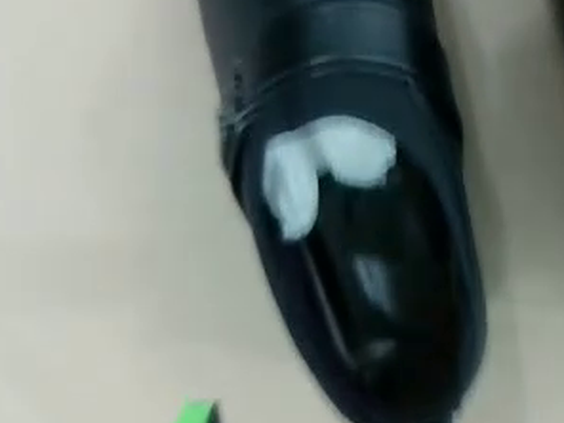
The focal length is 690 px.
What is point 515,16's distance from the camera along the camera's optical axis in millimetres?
257

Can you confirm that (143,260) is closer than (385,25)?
No

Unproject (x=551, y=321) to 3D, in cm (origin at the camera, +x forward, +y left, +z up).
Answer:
(28.7, -11.8, -4.9)

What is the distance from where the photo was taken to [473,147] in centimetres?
27.3

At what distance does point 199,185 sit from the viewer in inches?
11.70

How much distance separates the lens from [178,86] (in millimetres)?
288

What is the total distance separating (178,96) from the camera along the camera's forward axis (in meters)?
0.289

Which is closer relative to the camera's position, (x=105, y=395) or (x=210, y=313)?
(x=210, y=313)

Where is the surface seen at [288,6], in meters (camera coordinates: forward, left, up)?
(0.198, -0.001, 0.060)

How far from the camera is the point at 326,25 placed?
0.624 ft

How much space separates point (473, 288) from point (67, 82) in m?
0.197

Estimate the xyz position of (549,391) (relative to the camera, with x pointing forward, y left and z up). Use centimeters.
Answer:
(29.5, -12.2, -8.4)

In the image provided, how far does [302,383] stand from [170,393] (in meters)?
0.065

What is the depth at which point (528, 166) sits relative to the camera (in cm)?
27.1

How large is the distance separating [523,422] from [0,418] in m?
0.273

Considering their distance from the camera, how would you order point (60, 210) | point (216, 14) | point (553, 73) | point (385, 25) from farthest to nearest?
point (60, 210)
point (553, 73)
point (216, 14)
point (385, 25)

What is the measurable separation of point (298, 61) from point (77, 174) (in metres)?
0.155

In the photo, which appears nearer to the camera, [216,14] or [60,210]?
[216,14]

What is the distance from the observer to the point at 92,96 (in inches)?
11.63

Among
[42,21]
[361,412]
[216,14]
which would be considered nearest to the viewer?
[361,412]

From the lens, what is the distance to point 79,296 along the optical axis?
1.051 feet

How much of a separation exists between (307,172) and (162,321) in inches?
5.75

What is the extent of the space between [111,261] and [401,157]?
0.171m
